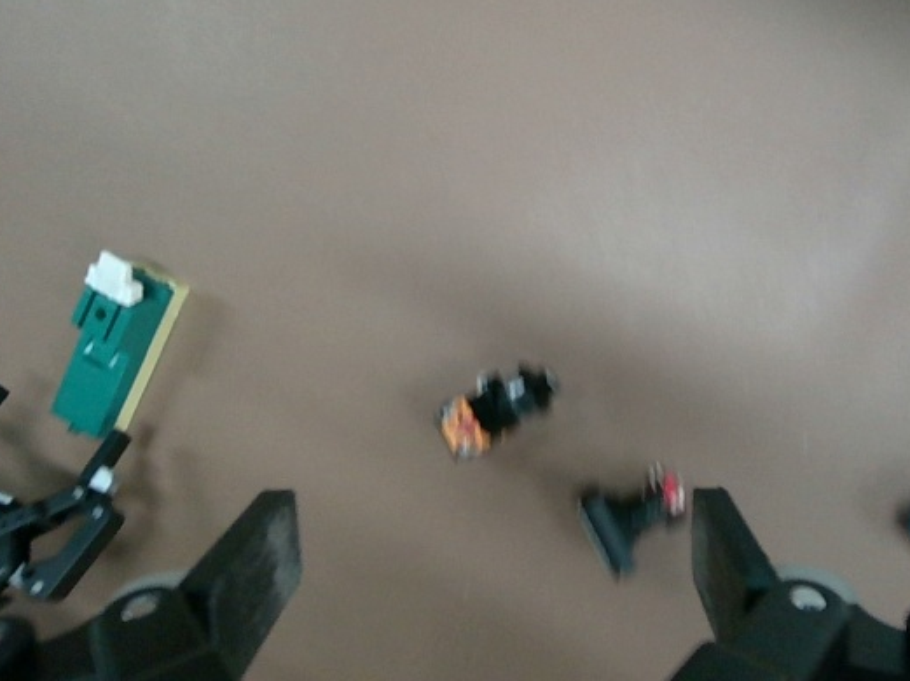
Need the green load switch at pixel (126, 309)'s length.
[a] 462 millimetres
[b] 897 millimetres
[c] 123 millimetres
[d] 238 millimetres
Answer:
c
